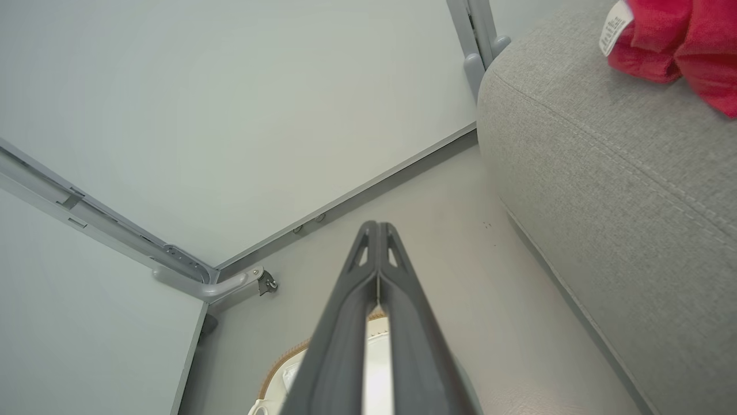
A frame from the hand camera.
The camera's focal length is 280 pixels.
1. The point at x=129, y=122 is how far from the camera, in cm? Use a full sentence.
The camera is separated from the point at x=129, y=122 by 60.3 cm.
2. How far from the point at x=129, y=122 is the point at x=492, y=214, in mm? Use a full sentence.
The direct distance between the point at x=492, y=214 and the point at x=129, y=122 works out to 813 mm.
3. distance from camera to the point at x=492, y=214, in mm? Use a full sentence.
Measured from the camera, the point at x=492, y=214 is 610 mm away.
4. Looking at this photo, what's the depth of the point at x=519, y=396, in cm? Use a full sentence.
The distance from the camera to the point at x=519, y=396 is 40.0 cm.
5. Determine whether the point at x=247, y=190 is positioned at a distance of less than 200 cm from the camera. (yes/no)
yes
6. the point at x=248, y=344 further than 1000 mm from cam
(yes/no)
no
